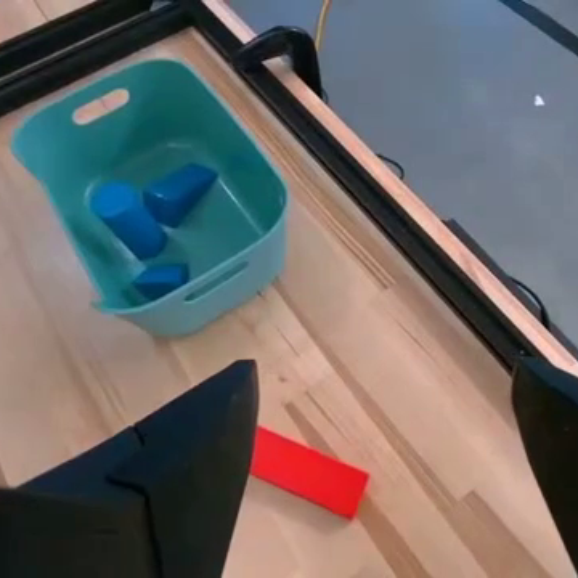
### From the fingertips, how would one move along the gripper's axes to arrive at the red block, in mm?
Travel 43 millimetres to the left, 165 millimetres down and 173 millimetres forward.

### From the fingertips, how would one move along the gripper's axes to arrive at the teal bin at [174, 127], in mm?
Travel 160 millimetres to the left, 29 millimetres up and 382 millimetres forward.

